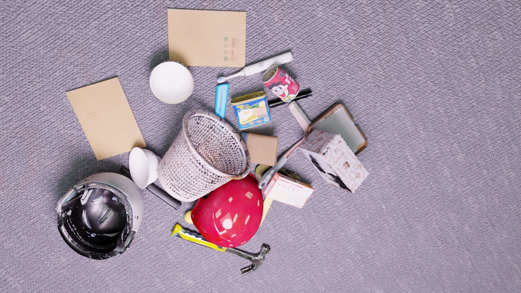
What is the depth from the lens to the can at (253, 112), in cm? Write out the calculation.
Opposite edges: (234, 113), (268, 104)
Actual size across the line of sight: about 9.9 cm
Apparent size = sqrt((268 - 234)^2 + (113 - 104)^2) = 35 px
Focal length: about 370 px
Distance from the camera = focal length * actual size / apparent size = 370 * 9.9 / 35 = 104.7 cm
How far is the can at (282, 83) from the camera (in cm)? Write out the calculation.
Opposite edges: (265, 70), (296, 96)
Actual size across the line of sight: about 11.2 cm
Apparent size = sqrt((296 - 265)^2 + (96 - 70)^2) = 40 px
Distance from the camera = focal length * actual size / apparent size = 370 * 11.2 / 40 = 103.6 cm
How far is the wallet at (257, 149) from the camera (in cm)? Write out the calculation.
Opposite edges: (241, 137), (278, 137)
Actual size across the line of sight: about 10.8 cm
Apparent size = 278 - 241 = 37 px
Distance from the camera = focal length * actual size / apparent size = 370 * 10.8 / 37 = 108.0 cm
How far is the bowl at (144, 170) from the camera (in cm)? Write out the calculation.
Opposite edges: (143, 148), (143, 188)
Actual size across the line of sight: about 11.6 cm
Apparent size = 188 - 148 = 40 px
Distance from the camera = focal length * actual size / apparent size = 370 * 11.6 / 40 = 107.3 cm
